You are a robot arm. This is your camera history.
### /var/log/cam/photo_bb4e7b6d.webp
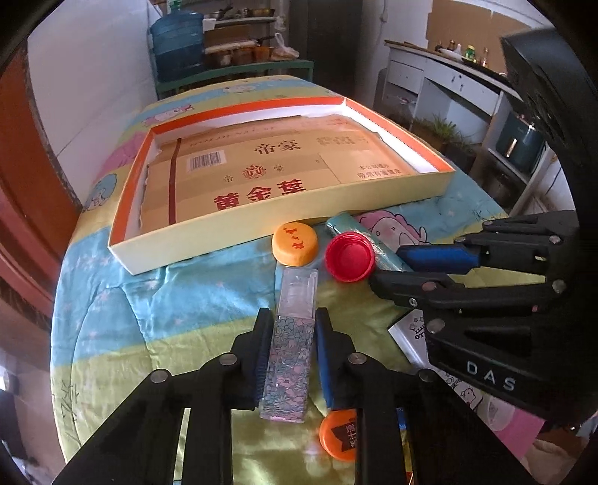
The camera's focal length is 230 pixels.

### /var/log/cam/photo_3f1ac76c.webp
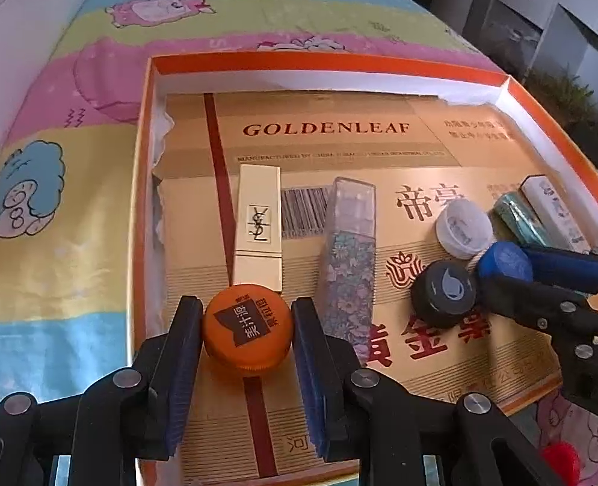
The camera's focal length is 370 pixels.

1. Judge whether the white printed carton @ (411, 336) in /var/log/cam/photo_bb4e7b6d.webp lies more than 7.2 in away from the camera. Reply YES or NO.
NO.
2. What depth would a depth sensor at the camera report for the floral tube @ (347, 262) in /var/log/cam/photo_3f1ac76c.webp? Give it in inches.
5
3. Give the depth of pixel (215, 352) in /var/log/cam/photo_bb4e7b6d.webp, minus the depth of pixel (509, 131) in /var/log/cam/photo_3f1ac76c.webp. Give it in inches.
-6
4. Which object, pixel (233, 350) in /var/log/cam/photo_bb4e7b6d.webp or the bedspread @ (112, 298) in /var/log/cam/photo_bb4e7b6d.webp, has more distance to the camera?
bedspread @ (112, 298) in /var/log/cam/photo_bb4e7b6d.webp
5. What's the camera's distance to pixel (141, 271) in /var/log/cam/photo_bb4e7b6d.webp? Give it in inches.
5
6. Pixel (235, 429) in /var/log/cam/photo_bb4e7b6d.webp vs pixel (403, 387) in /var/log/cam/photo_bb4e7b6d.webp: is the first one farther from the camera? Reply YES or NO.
YES.
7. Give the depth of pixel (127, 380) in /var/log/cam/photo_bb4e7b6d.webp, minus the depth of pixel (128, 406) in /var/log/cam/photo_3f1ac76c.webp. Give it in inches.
1
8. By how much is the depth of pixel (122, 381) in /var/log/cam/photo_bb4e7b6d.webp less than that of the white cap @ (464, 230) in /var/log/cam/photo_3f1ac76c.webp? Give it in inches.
3
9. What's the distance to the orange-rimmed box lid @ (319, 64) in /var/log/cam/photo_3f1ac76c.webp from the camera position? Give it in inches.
9
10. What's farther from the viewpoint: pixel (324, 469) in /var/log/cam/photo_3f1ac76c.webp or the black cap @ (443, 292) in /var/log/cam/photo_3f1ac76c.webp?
black cap @ (443, 292) in /var/log/cam/photo_3f1ac76c.webp
